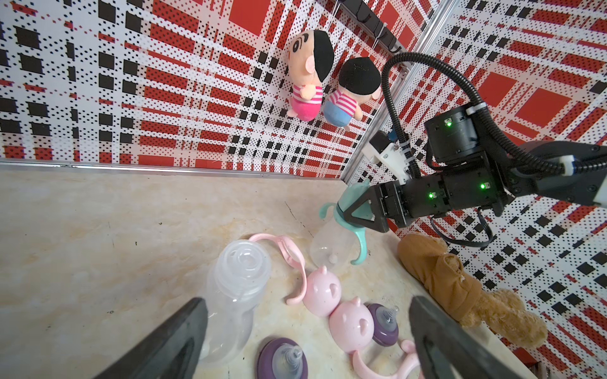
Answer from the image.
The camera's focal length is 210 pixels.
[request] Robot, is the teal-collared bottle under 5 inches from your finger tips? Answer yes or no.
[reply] No
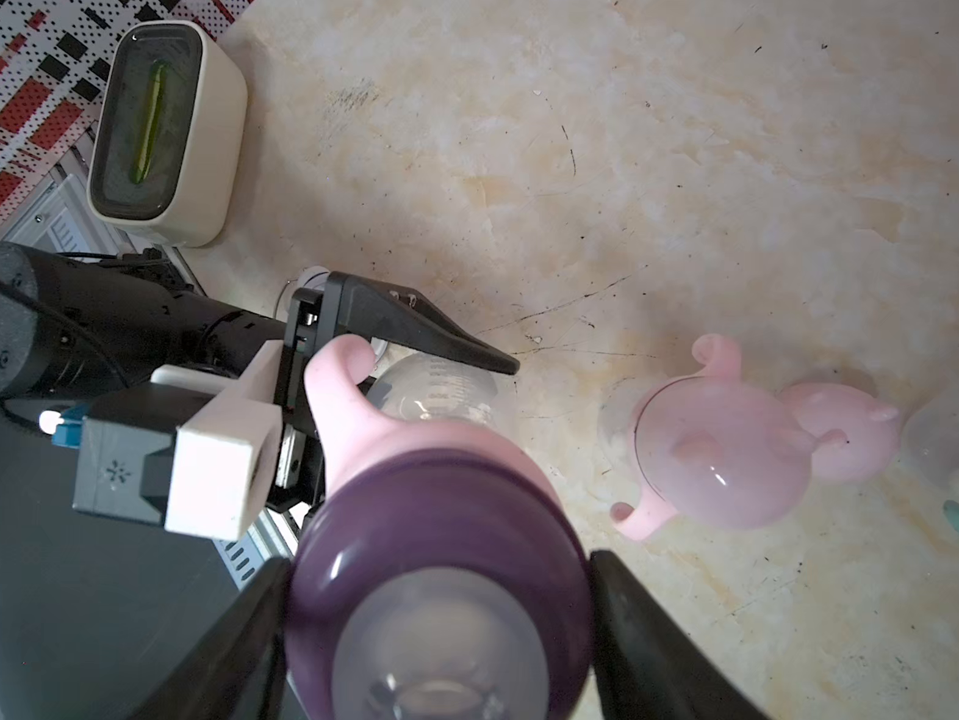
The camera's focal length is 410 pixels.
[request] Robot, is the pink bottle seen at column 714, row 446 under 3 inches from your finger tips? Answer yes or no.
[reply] No
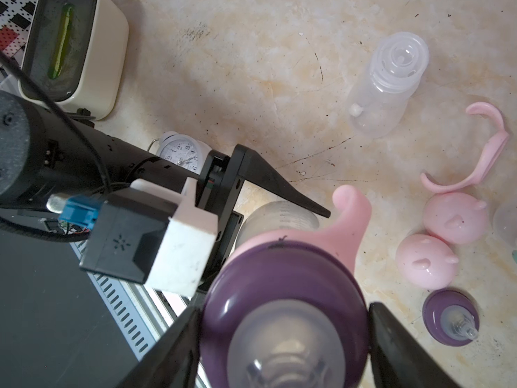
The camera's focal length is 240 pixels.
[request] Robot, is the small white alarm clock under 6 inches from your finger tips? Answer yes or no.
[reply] No
